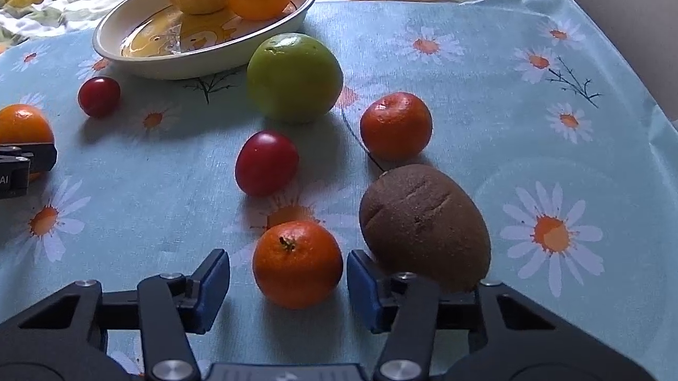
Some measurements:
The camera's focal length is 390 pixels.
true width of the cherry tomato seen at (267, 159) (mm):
30
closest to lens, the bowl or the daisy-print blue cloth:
daisy-print blue cloth
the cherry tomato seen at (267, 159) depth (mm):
191
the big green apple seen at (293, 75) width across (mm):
55
